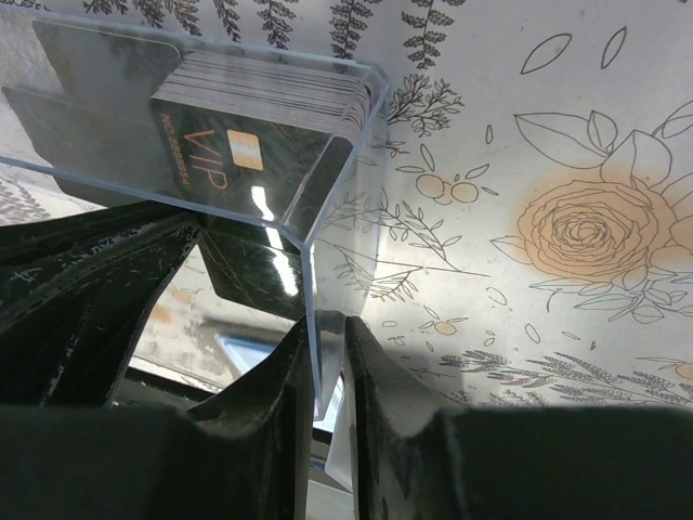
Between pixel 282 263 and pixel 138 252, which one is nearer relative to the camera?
pixel 138 252

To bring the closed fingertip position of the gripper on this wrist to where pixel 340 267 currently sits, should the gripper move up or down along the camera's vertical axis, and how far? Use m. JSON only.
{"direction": "up", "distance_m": 0.018}

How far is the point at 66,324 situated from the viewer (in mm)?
114

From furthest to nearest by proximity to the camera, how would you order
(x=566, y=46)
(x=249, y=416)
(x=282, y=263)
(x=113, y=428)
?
(x=282, y=263), (x=566, y=46), (x=249, y=416), (x=113, y=428)

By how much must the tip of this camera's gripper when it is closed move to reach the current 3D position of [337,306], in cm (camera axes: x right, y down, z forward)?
(0.2, -0.5, 0.0)

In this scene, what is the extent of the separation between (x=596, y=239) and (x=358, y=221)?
7.1 centimetres

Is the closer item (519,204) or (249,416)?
(249,416)

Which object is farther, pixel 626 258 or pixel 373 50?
pixel 626 258

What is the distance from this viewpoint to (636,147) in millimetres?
116

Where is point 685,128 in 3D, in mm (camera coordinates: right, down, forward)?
(78, -30, 109)

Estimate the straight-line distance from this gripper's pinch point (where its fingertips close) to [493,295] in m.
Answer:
0.065

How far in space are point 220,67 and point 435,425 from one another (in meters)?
0.119

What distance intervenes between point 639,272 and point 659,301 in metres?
0.015

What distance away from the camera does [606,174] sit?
12.4 centimetres

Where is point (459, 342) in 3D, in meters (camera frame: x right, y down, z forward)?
(0.049, 0.036, 0.206)

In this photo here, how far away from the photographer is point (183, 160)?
0.129m

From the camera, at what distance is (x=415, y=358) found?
22.8cm

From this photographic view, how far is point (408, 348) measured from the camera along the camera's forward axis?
223 mm

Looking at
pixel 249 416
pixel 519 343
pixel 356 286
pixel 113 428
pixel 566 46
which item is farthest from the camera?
pixel 519 343

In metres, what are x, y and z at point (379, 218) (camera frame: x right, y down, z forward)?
(0.011, -0.014, 0.163)

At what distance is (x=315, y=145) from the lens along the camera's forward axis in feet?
0.362

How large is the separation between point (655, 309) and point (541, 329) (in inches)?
1.52

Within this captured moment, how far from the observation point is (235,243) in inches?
5.82

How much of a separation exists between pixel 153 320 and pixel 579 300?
25.3 cm

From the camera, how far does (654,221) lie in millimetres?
130

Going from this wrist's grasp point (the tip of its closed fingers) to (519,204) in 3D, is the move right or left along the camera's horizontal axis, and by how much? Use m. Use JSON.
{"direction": "right", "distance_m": 0.057}

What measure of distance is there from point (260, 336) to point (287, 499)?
0.198 m
